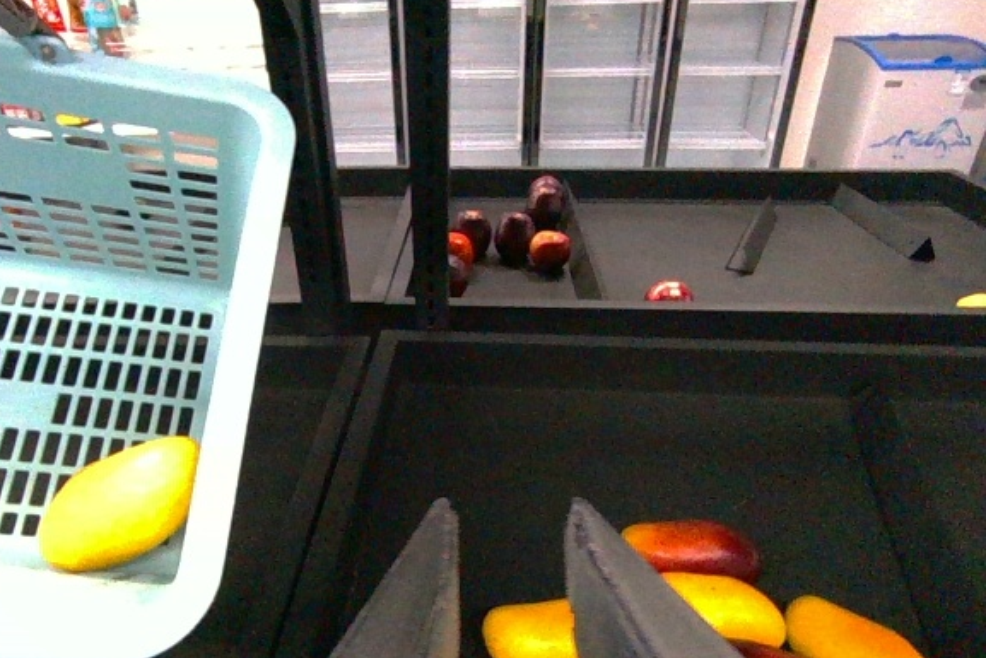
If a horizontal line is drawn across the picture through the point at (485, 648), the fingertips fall above it.
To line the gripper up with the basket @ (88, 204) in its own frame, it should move 23.4 cm left and 5.7 cm down.
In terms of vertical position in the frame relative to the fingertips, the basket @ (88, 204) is further up.
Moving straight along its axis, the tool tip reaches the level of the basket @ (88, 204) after 34.8 cm.
